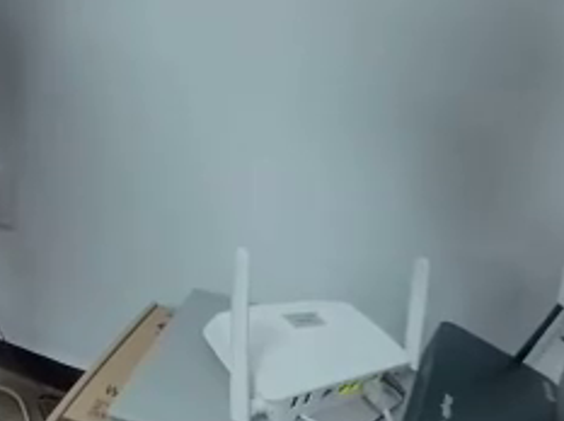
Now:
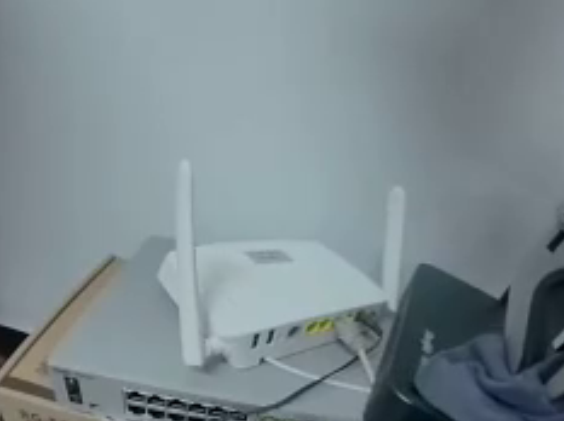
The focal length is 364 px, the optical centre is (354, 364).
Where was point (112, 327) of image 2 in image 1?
[165, 382]
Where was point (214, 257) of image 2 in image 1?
[258, 321]
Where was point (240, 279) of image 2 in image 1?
[282, 343]
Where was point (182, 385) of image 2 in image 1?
out of view
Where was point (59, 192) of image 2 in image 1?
[105, 239]
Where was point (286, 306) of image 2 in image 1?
[322, 369]
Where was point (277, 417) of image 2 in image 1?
out of view
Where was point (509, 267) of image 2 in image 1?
[523, 326]
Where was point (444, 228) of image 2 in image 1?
[463, 290]
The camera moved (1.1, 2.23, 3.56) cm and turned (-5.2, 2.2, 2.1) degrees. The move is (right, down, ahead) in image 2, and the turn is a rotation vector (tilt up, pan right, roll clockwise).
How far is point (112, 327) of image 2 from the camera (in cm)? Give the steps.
In image 1: (165, 382)
Lens distortion: too large to triangulate
Estimated depth ≈ 23.8 cm
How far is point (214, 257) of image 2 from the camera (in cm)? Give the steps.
In image 1: (258, 321)
Lens distortion: too large to triangulate
Estimated depth ≈ 28.0 cm
